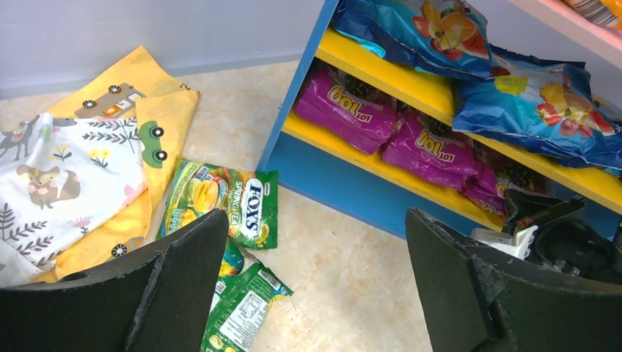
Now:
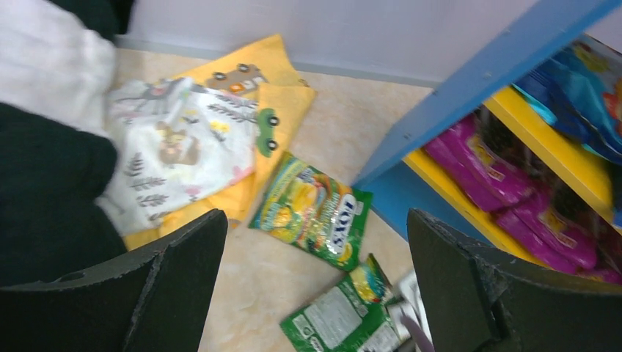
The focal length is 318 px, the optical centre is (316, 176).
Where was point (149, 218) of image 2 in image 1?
[37, 264]
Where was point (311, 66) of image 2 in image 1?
[190, 69]
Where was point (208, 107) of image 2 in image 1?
[83, 137]
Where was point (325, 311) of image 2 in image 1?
[251, 293]
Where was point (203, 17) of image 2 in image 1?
[48, 49]
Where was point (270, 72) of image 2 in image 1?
[145, 86]
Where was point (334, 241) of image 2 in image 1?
[248, 226]
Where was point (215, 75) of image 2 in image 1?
[84, 104]
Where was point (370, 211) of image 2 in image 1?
[280, 188]
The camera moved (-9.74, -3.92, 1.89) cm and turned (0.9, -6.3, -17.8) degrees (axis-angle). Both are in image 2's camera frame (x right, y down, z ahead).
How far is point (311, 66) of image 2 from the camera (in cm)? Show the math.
In image 1: (190, 69)
Lens distortion: small
Without the rotation = (190, 69) rotated by (-0.9, 6.3, 17.8) degrees = (265, 51)
Parallax in x = 265 − 311 = -46 px
Pixels from centre = 265 − 316 = -51 px
Depth = (focal length × move right − pixels from centre × move ahead) ÷ parallax = (318 × (-9.74) − (-51) × 1.89) ÷ (-46) = (-3097.32 − (-96.39)) ÷ (-46) = -3000.93 ÷ (-46) = 65.2 cm
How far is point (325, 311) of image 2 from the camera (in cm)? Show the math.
In image 1: (251, 293)
Lens distortion: small
Without the rotation = (251, 293) rotated by (-0.9, 6.3, 17.8) degrees = (253, 276)
Parallax in x = 253 − 325 = -72 px
Pixels from centre = 253 − 316 = -63 px
Depth = (focal length × move right − pixels from centre × move ahead) ÷ parallax = (318 × (-9.74) − (-63) × 1.89) ÷ (-72) = (-3097.32 − (-119.07)) ÷ (-72) = -2978.25 ÷ (-72) = 41.4 cm
